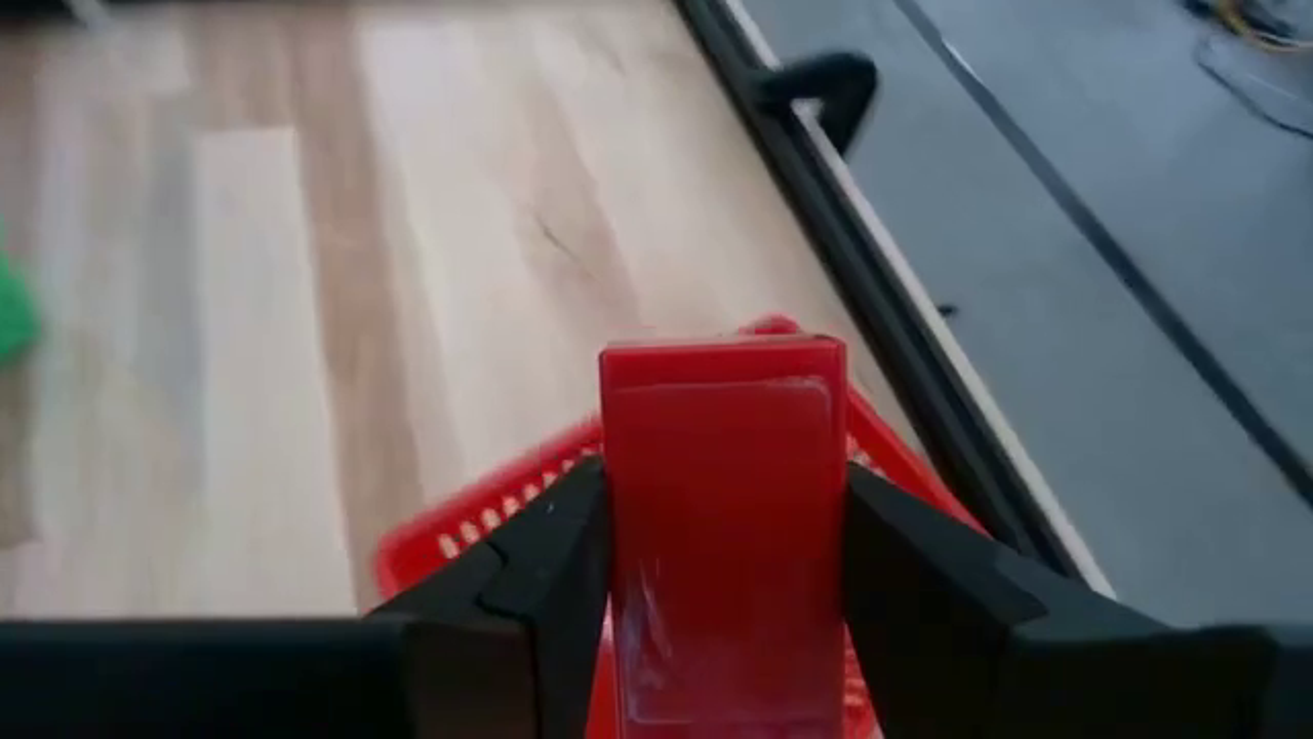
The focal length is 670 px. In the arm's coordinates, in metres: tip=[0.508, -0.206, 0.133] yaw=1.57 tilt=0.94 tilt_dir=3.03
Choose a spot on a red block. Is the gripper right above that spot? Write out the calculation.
Red block: at (723, 516)
Where the gripper would land: (721, 484)
Offset right in the picture ≈ -0.003 m
Offset up in the picture ≈ -0.010 m
Picture right, in the arm's axes = (cos(yaw), sin(yaw)) = (cos(1.57), sin(1.57)) = (0.001, 1.000)
Picture up, in the arm's axes = (-sin(yaw), cos(yaw)) = (-1.000, 0.001)
Move = offset right · picture right + offset up · picture up = -0.003 · (0.001, 1.000) + (-0.010) · (-1.000, 0.001) = (0.010, -0.003) m
New position = tip + move = (0.508, -0.206) + (0.010, -0.003) = (0.518, -0.209) m
Length of the move = √(0.010² + (-0.003)²) = 0.010 m
Lined up (within 0.02 m)? 0.010 < 0.02, so yes
